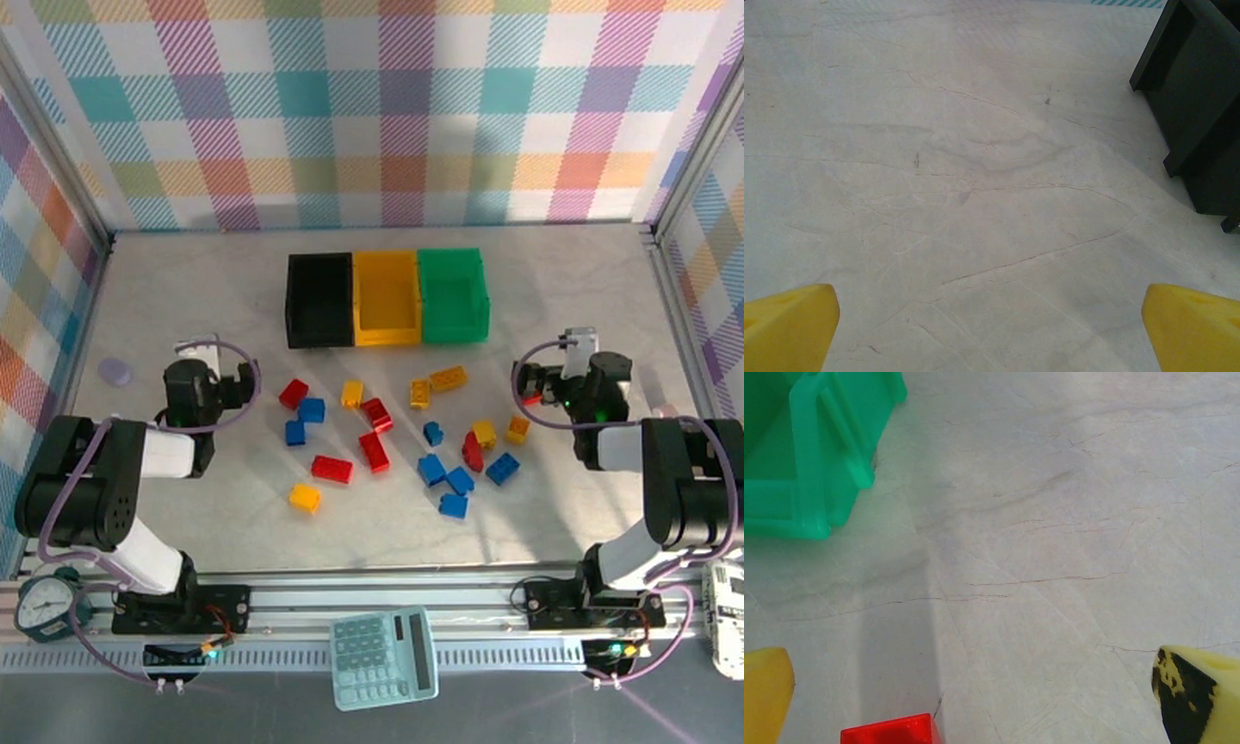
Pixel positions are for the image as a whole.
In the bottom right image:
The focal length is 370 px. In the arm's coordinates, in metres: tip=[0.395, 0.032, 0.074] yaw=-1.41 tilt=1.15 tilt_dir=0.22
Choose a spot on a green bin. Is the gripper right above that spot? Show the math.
Green bin: at (767, 444)
Where the gripper would land: (994, 721)
Gap right in the picture ≈ -0.162 m
Gap up in the picture ≈ 0.190 m
Picture right, in the arm's axes = (cos(yaw), sin(yaw)) = (cos(-1.41), sin(-1.41)) = (0.160, -0.987)
Picture up, in the arm's axes = (-sin(yaw), cos(yaw)) = (0.987, 0.160)
Move = gap right · picture right + gap up · picture up = -0.162 · (0.160, -0.987) + 0.190 · (0.987, 0.160) = (0.162, 0.190) m
Target = tip + move = (0.395, 0.032) + (0.162, 0.190) = (0.557, 0.222) m
Distance to move = √(0.162² + 0.190²) = 0.250 m
Lined up (within 0.02 m)? 0.250 ≥ 0.02, so no
